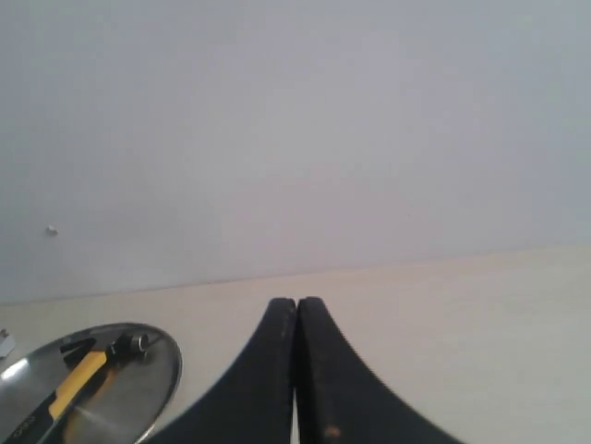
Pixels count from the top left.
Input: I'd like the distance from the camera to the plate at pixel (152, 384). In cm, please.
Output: about 55.5 centimetres
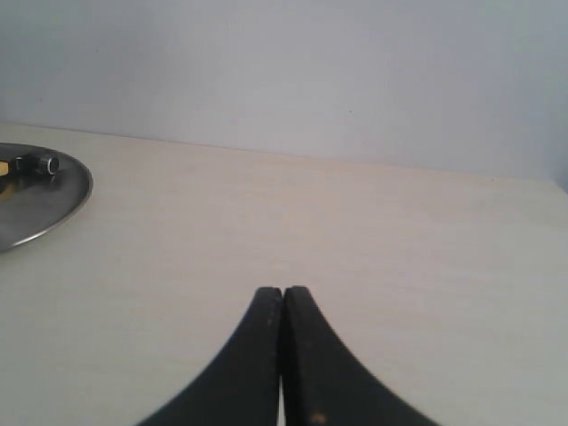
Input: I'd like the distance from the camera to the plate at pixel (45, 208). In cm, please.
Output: about 49.8 centimetres
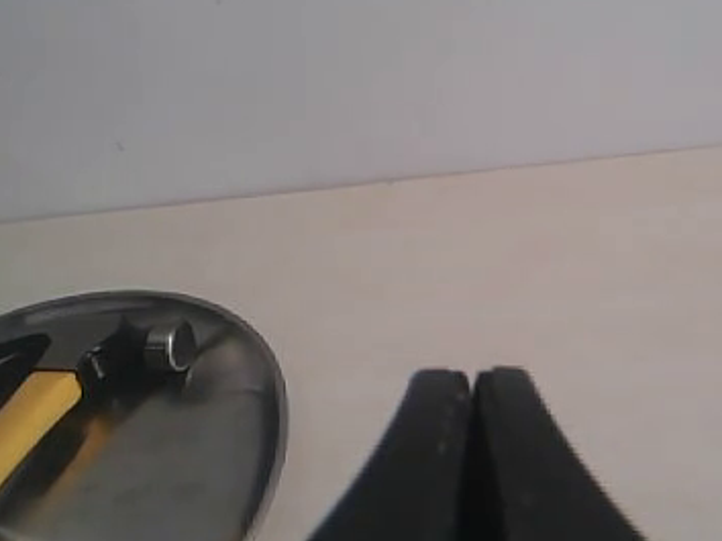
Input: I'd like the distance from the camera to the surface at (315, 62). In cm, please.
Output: about 55.9 centimetres
